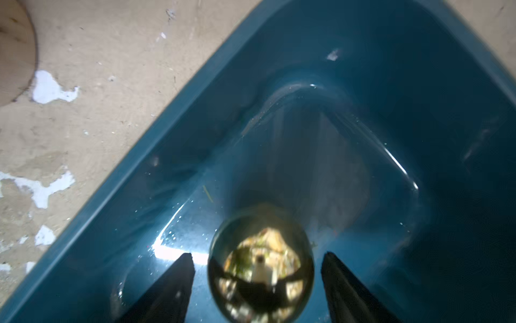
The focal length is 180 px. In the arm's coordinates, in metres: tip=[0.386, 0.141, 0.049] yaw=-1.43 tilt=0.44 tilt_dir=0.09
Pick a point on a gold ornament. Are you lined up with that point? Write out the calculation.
Gold ornament: pixel (261, 265)
Spot straight below the gripper: (258, 264)
Offset right in the image ≈ 0.001 m
Offset up in the image ≈ 0.006 m
Image right, in the arm's axes = (cos(yaw), sin(yaw)) = (cos(-1.43), sin(-1.43)) = (0.140, -0.990)
Image up, in the arm's axes = (-sin(yaw), cos(yaw)) = (0.990, 0.140)
Move = offset right * image right + offset up * image up = 0.001 * (0.140, -0.990) + 0.006 * (0.990, 0.140) = (0.006, 0.000) m
Goal = tip + move = (0.386, 0.141) + (0.006, 0.000) = (0.392, 0.141) m
Distance to move = sqrt(0.006^2 + 0.000^2) = 0.006 m
Lined up (within 0.02 m)? 0.006 < 0.02, so yes
